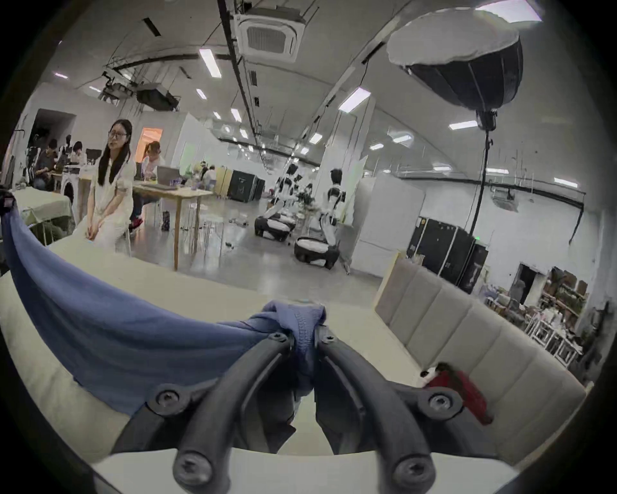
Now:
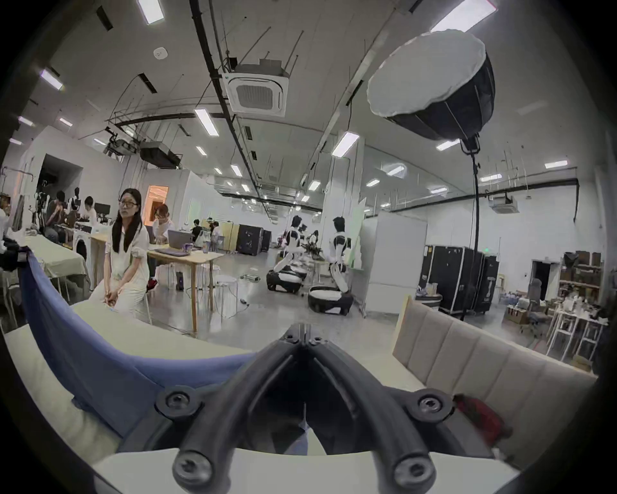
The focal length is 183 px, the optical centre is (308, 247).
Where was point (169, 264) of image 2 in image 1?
[156, 202]
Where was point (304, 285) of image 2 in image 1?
[292, 234]
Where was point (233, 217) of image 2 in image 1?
[228, 163]
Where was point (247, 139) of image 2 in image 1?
[251, 84]
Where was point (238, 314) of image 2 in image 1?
[222, 256]
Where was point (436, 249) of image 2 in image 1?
[429, 222]
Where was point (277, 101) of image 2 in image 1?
[289, 46]
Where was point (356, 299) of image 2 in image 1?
[342, 255]
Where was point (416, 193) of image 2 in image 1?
[419, 166]
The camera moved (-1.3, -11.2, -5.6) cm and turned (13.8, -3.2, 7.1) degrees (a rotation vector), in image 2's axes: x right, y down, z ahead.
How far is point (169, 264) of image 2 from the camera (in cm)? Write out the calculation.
In image 1: (156, 202)
Lens distortion: too large to triangulate
Depth: about 228.9 cm
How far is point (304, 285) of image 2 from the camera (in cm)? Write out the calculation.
In image 1: (292, 234)
Lens distortion: small
Without the rotation = (292, 234) rotated by (-13.8, 3.2, -7.1) degrees = (303, 280)
Shift in y = 280 - 285 = -5 px, too small to triangulate
Depth: about 415.4 cm
